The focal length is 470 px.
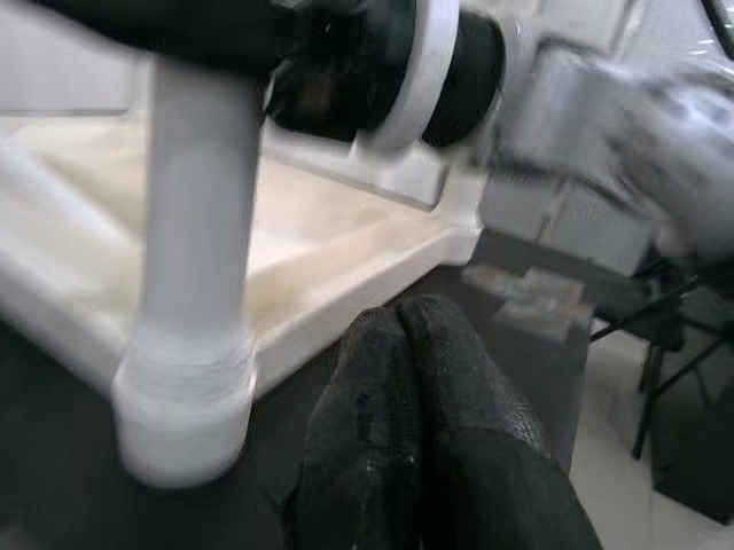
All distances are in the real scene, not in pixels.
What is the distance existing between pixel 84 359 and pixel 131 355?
61 mm

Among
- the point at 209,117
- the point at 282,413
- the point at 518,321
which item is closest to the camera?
the point at 209,117

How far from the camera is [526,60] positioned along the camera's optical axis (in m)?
0.168

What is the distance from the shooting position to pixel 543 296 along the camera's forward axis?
47.6 cm

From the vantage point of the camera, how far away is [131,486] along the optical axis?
0.621ft

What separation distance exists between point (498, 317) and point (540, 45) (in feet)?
0.908

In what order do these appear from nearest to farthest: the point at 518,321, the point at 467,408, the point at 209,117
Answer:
1. the point at 467,408
2. the point at 209,117
3. the point at 518,321

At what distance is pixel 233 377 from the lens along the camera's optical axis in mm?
202

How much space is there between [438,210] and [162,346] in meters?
0.348

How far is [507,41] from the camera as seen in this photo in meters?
0.164

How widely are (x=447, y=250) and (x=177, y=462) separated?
0.346m

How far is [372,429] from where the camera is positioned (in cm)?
6.0

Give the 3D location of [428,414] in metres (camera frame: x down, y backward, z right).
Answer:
(0.019, -0.064, 0.008)

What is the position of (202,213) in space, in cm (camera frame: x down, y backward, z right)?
(-2.3, -16.8, -6.1)

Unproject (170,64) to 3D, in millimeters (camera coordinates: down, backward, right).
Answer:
(-66, -144, -62)

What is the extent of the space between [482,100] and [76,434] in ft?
0.712

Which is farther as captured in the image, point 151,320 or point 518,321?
point 518,321

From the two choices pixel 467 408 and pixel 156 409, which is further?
pixel 156 409

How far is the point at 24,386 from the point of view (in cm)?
21.9

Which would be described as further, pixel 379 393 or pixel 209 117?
pixel 209 117

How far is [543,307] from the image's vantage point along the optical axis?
0.450m

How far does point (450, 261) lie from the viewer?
0.490 meters

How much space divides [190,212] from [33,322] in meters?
0.152
